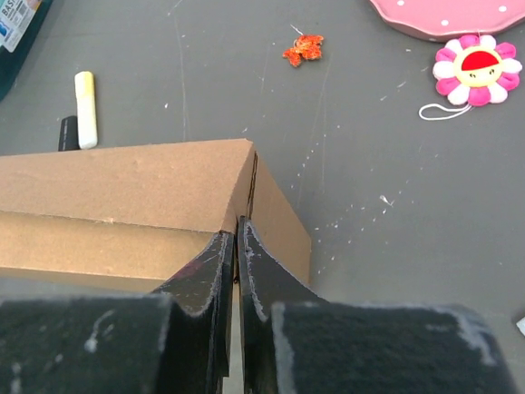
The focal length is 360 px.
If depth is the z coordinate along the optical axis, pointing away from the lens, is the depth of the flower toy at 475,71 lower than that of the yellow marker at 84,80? yes
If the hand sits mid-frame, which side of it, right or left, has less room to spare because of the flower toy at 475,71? right
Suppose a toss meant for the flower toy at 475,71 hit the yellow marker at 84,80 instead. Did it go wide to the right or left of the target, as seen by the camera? left
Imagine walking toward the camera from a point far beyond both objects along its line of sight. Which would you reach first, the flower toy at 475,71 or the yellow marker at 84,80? the yellow marker
